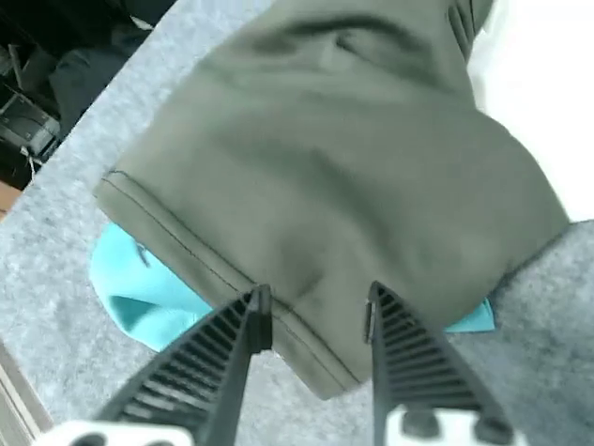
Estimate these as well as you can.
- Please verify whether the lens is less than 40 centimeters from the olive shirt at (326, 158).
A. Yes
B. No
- A
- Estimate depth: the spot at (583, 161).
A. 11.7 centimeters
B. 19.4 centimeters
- B
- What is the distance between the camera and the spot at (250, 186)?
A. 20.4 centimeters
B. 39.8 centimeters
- A
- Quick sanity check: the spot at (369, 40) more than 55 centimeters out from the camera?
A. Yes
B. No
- B
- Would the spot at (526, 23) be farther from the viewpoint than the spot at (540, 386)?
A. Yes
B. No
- A
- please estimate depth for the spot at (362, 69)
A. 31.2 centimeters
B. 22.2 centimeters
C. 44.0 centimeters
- B
